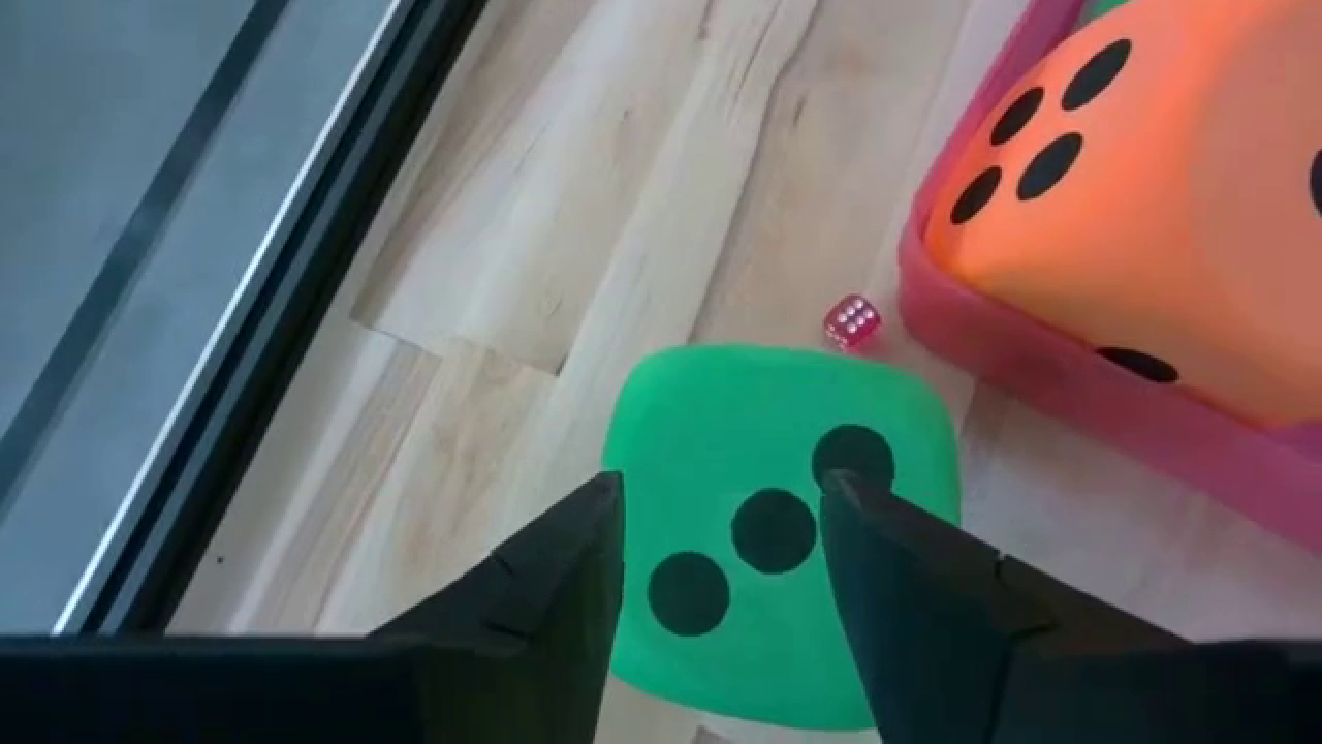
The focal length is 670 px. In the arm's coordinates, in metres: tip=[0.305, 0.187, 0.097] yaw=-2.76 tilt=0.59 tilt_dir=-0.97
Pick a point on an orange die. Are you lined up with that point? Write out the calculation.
Orange die: pixel (1126, 218)
Where the gripper would land: (737, 502)
Gap right in the image ~ 0.079 m
Gap up in the image ~ 0.054 m
Image right, in the arm's axes = (cos(yaw), sin(yaw)) = (cos(-2.76), sin(-2.76)) = (-0.928, -0.372)
Image up, in the arm's axes = (-sin(yaw), cos(yaw)) = (0.372, -0.928)
Move = gap right * image right + gap up * image up = 0.079 * (-0.928, -0.372) + 0.054 * (0.372, -0.928) = (-0.053, -0.080) m
Goal = tip + move = (0.305, 0.187) + (-0.053, -0.080) = (0.252, 0.107) m
Distance to move = sqrt((-0.053)**2 + (-0.080)**2) = 0.096 m
Lined up (within 0.02 m)? 0.096 >= 0.02, so no
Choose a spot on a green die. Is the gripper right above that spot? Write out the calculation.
Green die: pixel (740, 416)
Where the gripper would land: (737, 502)
Gap right in the image ~ 0.002 m
Gap up in the image ~ 0.018 m
Image right, in the arm's axes = (cos(yaw), sin(yaw)) = (cos(-2.76), sin(-2.76)) = (-0.928, -0.372)
Image up, in the arm's axes = (-sin(yaw), cos(yaw)) = (0.372, -0.928)
Move = gap right * image right + gap up * image up = 0.002 * (-0.928, -0.372) + 0.018 * (0.372, -0.928) = (0.005, -0.017) m
Goal = tip + move = (0.305, 0.187) + (0.005, -0.017) = (0.310, 0.170) m
Distance to move = sqrt(0.005**2 + (-0.017)**2) = 0.018 m
Lined up (within 0.02 m)? 0.018 < 0.02, so yes
